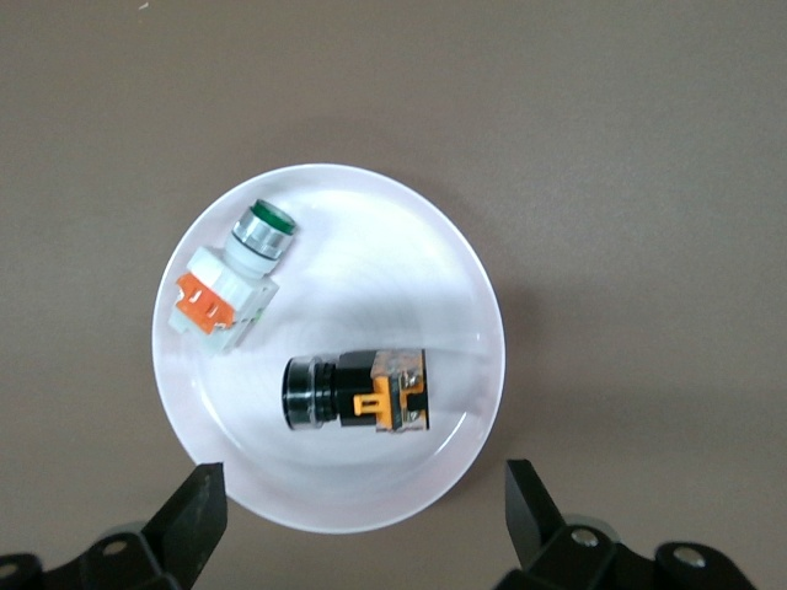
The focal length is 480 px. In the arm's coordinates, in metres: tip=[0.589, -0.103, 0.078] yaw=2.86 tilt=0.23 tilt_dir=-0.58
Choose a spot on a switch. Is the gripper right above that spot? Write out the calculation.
Switch: pixel (355, 391)
Where the gripper would land: (395, 424)
Error right in the picture ≈ -0.018 m
Error up in the picture ≈ 0.015 m
Picture right, in the arm's axes = (cos(yaw), sin(yaw)) = (cos(2.86), sin(2.86)) = (-0.961, 0.278)
Picture up, in the arm's axes = (-sin(yaw), cos(yaw)) = (-0.278, -0.961)
Move = error right × picture right + error up × picture up = -0.018 × (-0.961, 0.278) + 0.015 × (-0.278, -0.961) = (0.013, -0.019) m
Target = tip + move = (0.589, -0.103) + (0.013, -0.019) = (0.602, -0.122) m
Distance to move = √(0.013² + (-0.019)²) = 0.023 m
Lined up (within 0.02 m)? 0.023 ≥ 0.02, so no
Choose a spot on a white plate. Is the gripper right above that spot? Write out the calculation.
White plate: pixel (332, 289)
Where the gripper would land: (395, 424)
Error right in the picture ≈ -0.040 m
Error up in the picture ≈ 0.059 m
Picture right, in the arm's axes = (cos(yaw), sin(yaw)) = (cos(2.86), sin(2.86)) = (-0.961, 0.278)
Picture up, in the arm's axes = (-sin(yaw), cos(yaw)) = (-0.278, -0.961)
Move = error right × picture right + error up × picture up = -0.040 × (-0.961, 0.278) + 0.059 × (-0.278, -0.961) = (0.022, -0.068) m
Target = tip + move = (0.589, -0.103) + (0.022, -0.068) = (0.611, -0.171) m
Distance to move = √(0.022² + (-0.068)²) = 0.071 m
Lined up (within 0.02 m)? 0.071 ≥ 0.02, so no
